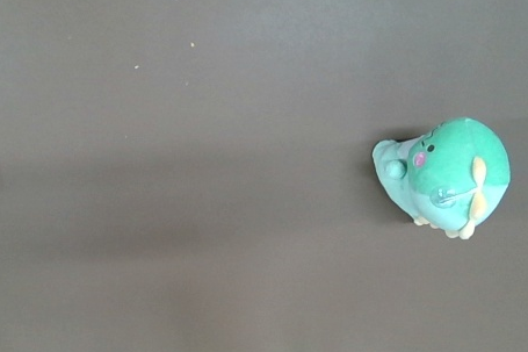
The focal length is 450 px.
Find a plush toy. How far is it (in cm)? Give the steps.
Location: (446, 176)
Edge pixels: (432, 131), (464, 239)
Size in pixels = sqrt((464 - 432)^2 + (239 - 131)^2) = 113 px
Physical size ≈ 12.5 cm
Distance from the camera = focal length * physical size / size in pixels = 450 * 12.5 / 113 = 49.8 cm
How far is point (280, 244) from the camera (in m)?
0.687
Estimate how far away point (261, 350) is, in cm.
74.5
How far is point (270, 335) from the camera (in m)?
0.736
